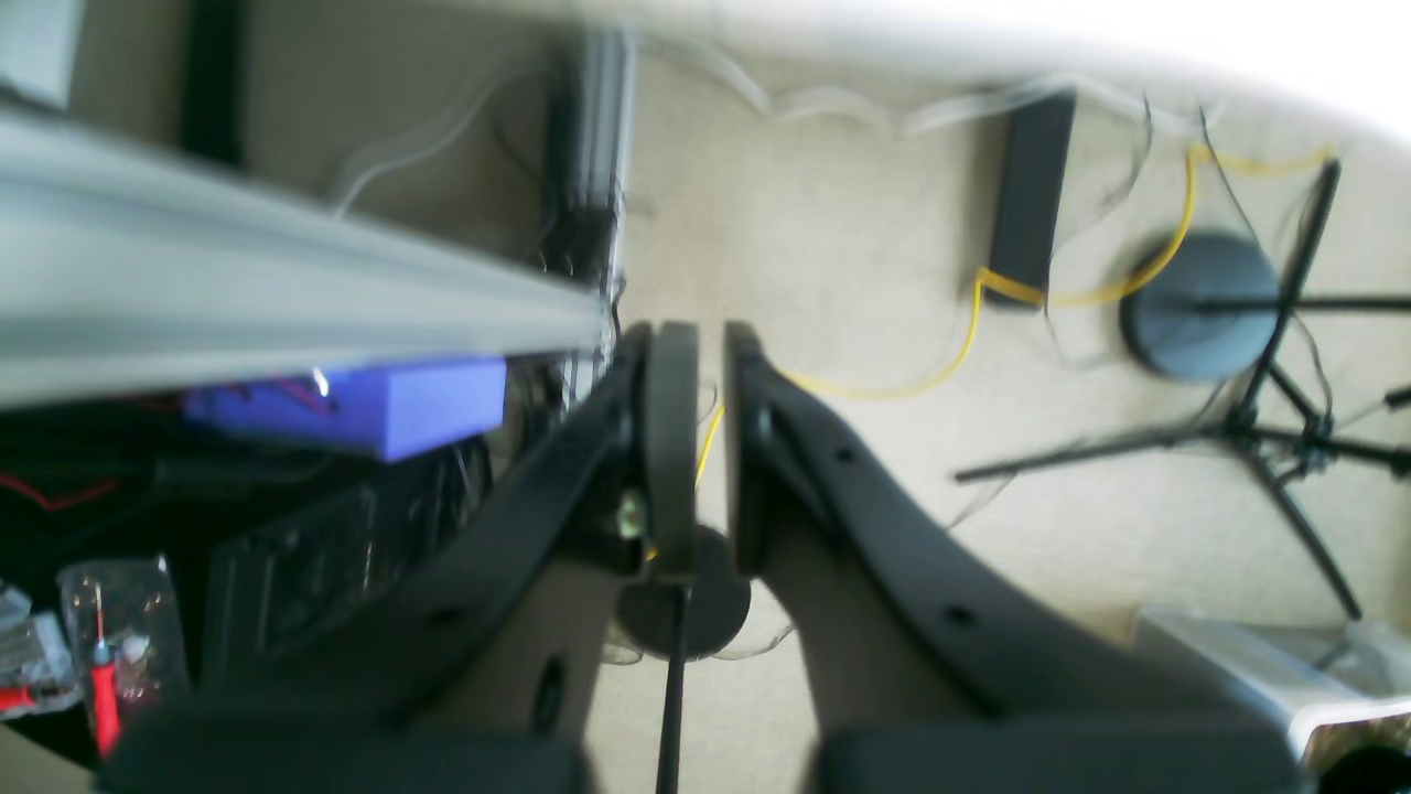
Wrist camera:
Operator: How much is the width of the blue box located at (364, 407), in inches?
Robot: 1.4 in.
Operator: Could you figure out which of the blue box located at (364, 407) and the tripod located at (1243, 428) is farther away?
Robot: The tripod.
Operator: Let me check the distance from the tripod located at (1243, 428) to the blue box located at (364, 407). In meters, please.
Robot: 1.188 m.
